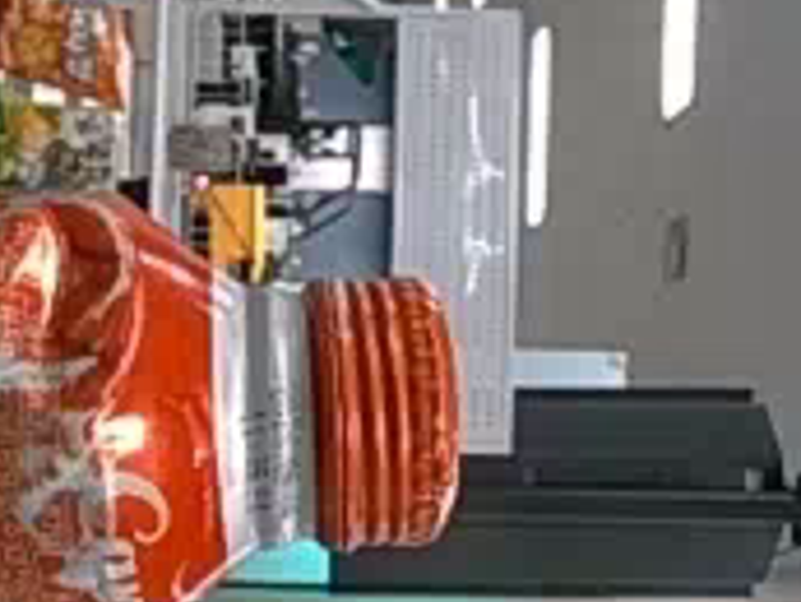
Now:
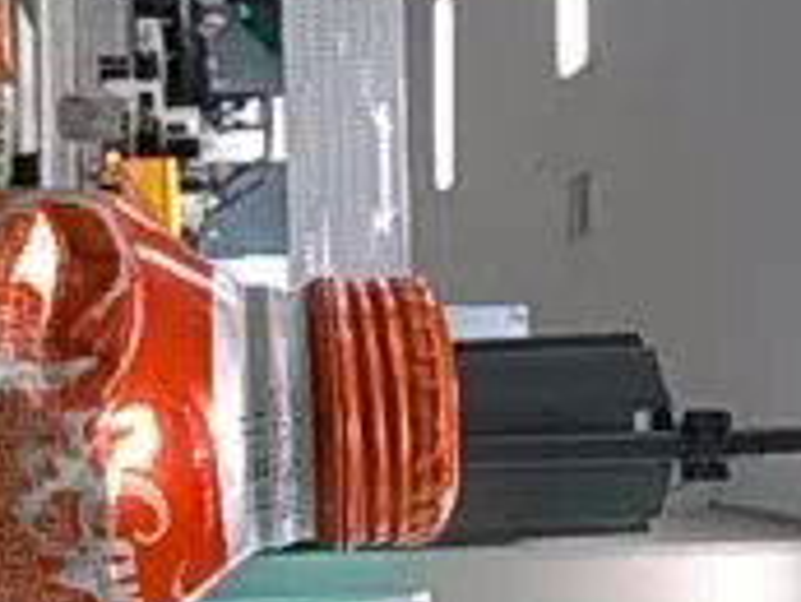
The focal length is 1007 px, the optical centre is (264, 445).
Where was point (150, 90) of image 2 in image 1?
[241, 116]
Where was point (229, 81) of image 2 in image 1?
[318, 109]
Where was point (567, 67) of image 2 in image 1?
[670, 108]
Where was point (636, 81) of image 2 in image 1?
[745, 123]
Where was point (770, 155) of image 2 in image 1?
out of view
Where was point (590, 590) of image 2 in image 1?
out of view
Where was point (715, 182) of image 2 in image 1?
out of view
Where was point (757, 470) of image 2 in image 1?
out of view
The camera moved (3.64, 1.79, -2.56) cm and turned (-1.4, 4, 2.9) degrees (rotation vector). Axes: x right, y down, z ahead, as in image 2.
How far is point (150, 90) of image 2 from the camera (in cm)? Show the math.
In image 1: (241, 116)
Lens distortion: small
Corrected for the turn = (241, 116) rotated by (1.4, -4, -2.9) degrees = (152, 90)
Parallax in x = 152 - 150 = 2 px, too small to triangulate
Estimated depth: about 845.8 cm
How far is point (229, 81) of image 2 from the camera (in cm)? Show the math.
In image 1: (318, 109)
Lens distortion: small
Corrected for the turn = (318, 109) rotated by (1.4, -4, -2.9) degrees = (230, 81)
Parallax in x = 230 - 229 = 1 px, too small to triangulate
Estimated depth: about 850.3 cm
